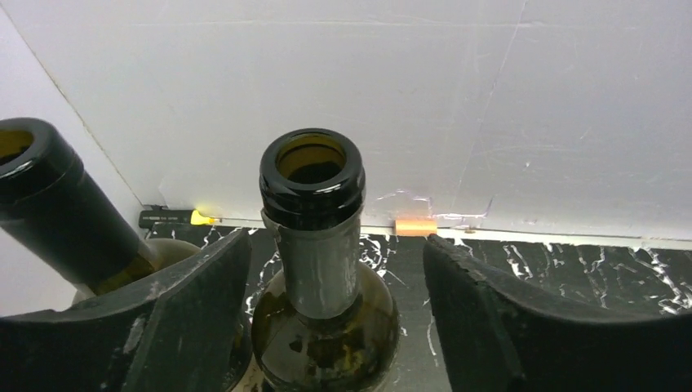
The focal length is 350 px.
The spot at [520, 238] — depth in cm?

42.1

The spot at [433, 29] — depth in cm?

28.0

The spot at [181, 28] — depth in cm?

29.1

